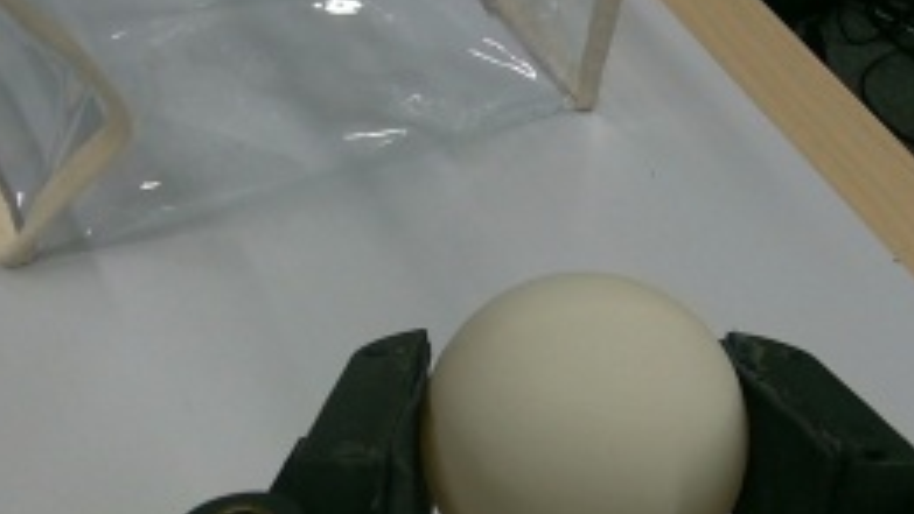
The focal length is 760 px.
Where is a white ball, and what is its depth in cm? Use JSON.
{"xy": [583, 424], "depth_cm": 8.1}
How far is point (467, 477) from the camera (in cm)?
8.4
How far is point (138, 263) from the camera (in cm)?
25.9
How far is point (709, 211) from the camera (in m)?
0.334
